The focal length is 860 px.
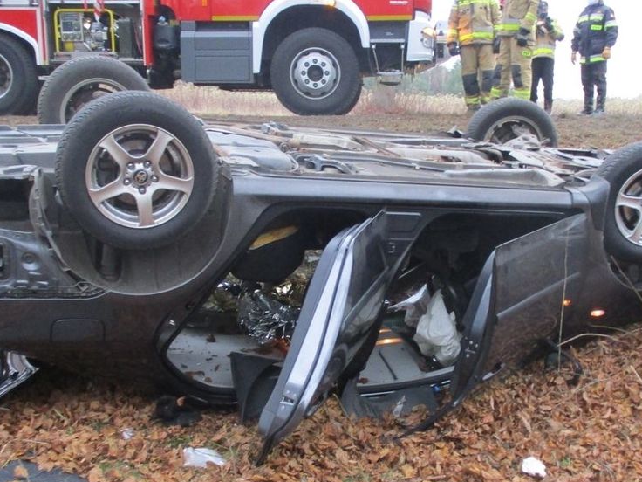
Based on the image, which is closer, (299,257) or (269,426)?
(269,426)

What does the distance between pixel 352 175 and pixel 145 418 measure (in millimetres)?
1386

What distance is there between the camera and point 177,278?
340 centimetres

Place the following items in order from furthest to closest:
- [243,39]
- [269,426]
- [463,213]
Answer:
[243,39] > [463,213] > [269,426]

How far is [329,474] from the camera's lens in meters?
3.31

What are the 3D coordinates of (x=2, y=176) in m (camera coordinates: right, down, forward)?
(-1.20, -0.24, 3.26)

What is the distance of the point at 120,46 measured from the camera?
10.8 m

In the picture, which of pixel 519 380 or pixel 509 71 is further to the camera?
pixel 509 71

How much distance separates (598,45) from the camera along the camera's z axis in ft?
40.2

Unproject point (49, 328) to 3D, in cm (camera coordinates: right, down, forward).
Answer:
(-105, 34, 335)

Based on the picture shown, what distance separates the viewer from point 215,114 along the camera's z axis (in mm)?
12104

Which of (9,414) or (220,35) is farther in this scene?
(220,35)

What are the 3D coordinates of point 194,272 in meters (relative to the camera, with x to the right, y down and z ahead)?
(-0.49, 0.12, 3.39)

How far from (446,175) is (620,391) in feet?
4.03

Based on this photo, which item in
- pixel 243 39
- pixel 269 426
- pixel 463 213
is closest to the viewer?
pixel 269 426

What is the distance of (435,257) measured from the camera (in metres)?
4.09

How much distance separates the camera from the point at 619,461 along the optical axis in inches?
132

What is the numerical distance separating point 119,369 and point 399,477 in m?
1.25

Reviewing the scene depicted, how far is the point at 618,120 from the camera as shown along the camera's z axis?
1062cm

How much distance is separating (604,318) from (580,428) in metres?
0.56

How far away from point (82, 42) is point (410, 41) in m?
4.13

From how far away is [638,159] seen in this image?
3664 mm

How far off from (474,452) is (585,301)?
0.84 metres
